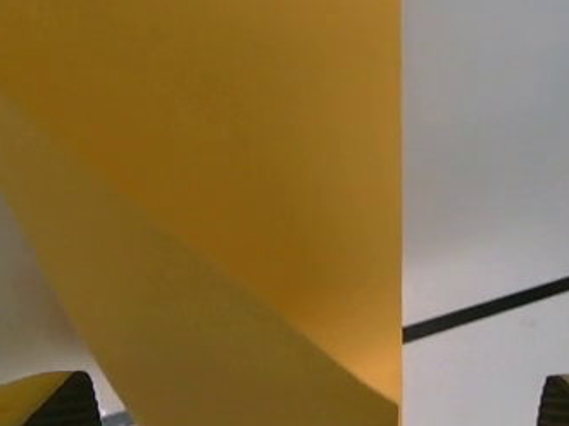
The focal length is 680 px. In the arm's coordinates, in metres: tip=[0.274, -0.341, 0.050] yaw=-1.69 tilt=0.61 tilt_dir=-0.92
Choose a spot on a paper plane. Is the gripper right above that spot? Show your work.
Paper plane: at (226, 169)
Going straight down, the gripper lands at: (220, 324)
Offset right in the picture ≈ -0.001 m
Offset up in the picture ≈ 0.030 m
Picture right, in the arm's axes = (cos(yaw), sin(yaw)) = (cos(-1.69), sin(-1.69)) = (-0.119, -0.993)
Picture up, in the arm's axes = (-sin(yaw), cos(yaw)) = (0.993, -0.119)
Move = offset right * picture right + offset up * picture up = -0.001 * (-0.119, -0.993) + 0.030 * (0.993, -0.119) = (0.030, -0.003) m
Target = tip + move = (0.274, -0.341) + (0.030, -0.003) = (0.304, -0.344) m
Length of the move = sqrt(0.030^2 + (-0.003)^2) = 0.030 m
Lined up (within 0.02 m)? 0.030 >= 0.02, so no
